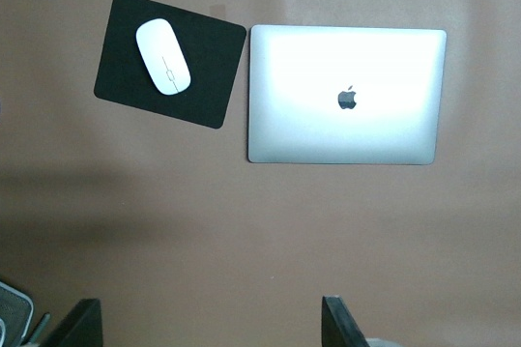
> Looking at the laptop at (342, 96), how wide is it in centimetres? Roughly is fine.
21 centimeters
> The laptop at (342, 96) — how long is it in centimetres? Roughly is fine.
30 centimeters
